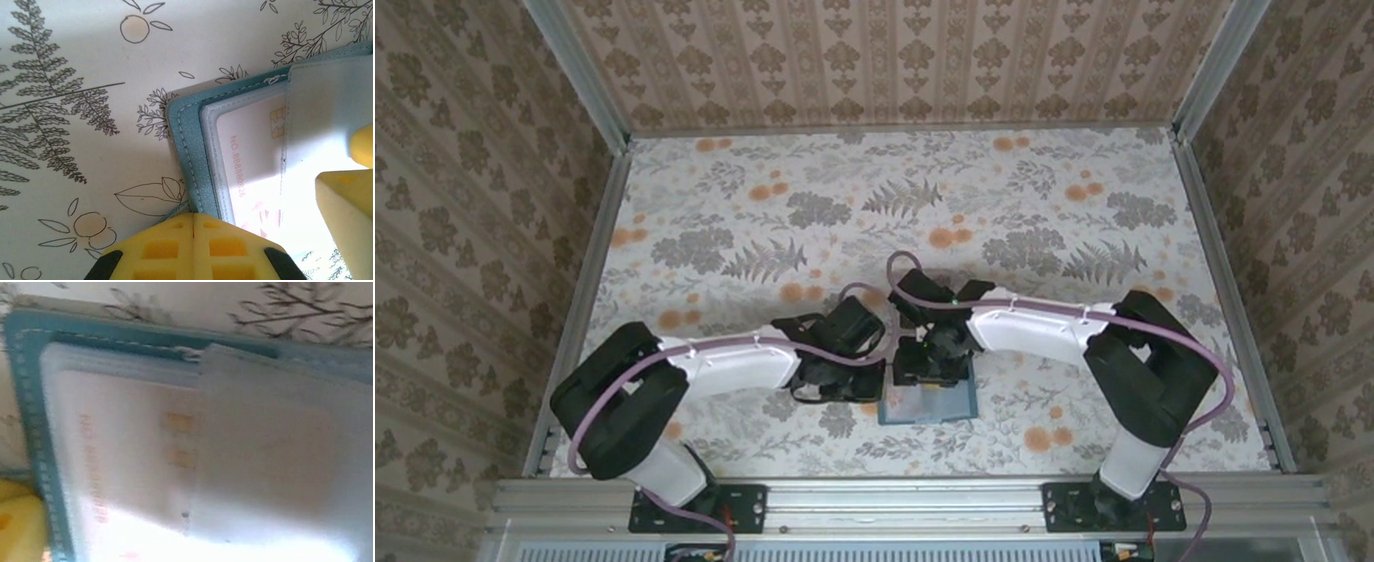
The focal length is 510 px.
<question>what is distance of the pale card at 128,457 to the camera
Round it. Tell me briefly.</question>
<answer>10 cm.</answer>
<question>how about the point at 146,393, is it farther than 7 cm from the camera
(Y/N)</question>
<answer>Y</answer>
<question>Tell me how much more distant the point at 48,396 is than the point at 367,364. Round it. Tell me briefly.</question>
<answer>That's about 3 cm.</answer>
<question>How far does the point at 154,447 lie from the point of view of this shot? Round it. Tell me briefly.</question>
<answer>10 cm, roughly.</answer>
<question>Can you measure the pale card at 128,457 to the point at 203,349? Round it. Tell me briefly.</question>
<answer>Looks like 3 cm.</answer>
